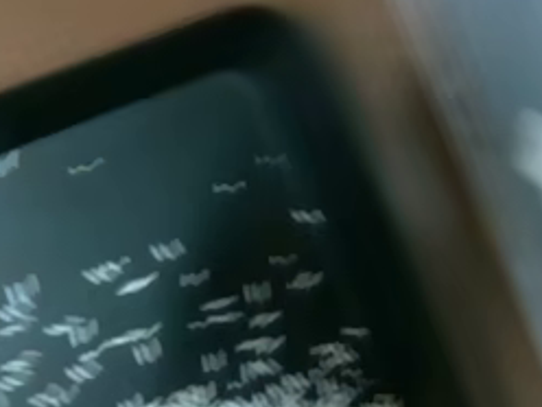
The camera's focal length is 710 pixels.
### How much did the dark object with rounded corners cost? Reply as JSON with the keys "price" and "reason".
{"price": null, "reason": "The photo can't show what the object cost."}

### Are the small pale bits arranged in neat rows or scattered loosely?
They are scattered loosely, and are denser toward the bottom of the photo.

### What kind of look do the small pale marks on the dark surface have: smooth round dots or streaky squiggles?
They look like streaky, wavy squiggles.

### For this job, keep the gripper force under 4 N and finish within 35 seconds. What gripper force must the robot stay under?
The gripper force must stay under 4 N.

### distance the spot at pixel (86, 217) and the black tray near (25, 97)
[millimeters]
The distance is about 46 millimeters.

